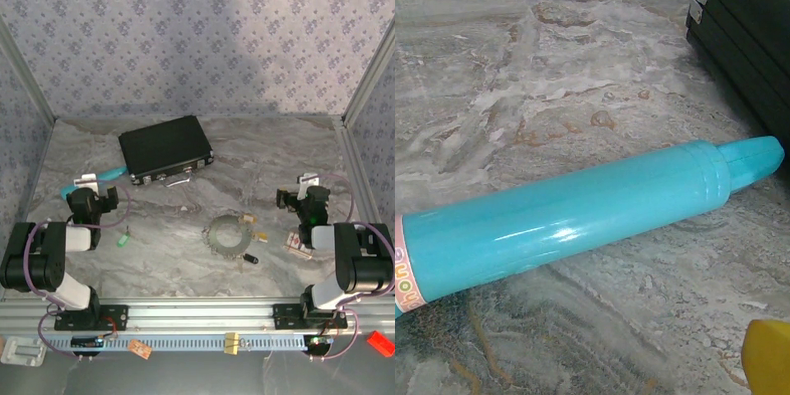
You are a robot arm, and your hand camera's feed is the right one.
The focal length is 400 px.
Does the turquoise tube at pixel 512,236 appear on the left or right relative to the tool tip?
Left, that's it.
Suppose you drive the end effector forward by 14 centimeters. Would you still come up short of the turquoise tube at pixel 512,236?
no
